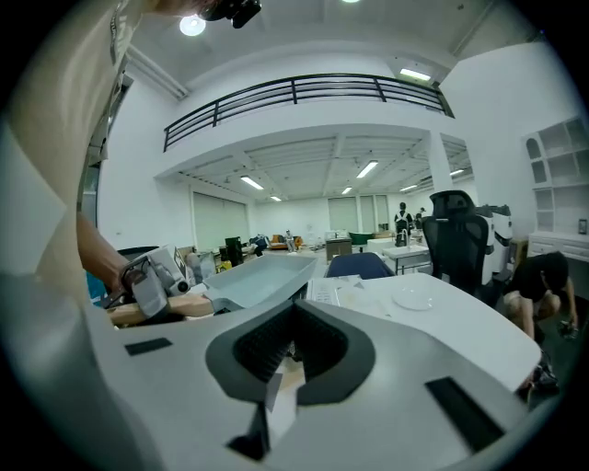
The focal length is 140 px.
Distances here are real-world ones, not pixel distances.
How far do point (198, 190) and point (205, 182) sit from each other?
1.408 feet

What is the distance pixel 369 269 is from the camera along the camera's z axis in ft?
2.342

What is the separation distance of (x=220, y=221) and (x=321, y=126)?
4.420m

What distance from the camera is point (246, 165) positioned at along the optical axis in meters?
2.775

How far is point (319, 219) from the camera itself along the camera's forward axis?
6168mm

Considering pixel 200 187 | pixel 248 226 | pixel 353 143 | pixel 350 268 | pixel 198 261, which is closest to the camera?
pixel 350 268

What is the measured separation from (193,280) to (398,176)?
720.3 cm

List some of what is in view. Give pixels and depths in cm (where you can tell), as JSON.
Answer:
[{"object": "white plate", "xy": [417, 297], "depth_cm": 36.4}, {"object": "pan", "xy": [258, 273]}]

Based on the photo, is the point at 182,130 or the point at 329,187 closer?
the point at 182,130

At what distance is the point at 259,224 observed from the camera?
6620mm

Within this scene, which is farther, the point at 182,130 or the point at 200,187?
the point at 200,187

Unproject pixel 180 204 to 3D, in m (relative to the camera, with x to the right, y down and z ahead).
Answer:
(-2.935, -0.730, 2.955)

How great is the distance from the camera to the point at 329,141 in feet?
7.825

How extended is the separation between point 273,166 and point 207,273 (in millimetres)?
3203

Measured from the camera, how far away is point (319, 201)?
608.9 centimetres

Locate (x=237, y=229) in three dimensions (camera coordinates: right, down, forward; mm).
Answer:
(-2455, -151, 5730)

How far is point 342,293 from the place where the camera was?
0.501 metres

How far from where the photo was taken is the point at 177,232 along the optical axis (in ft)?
9.281
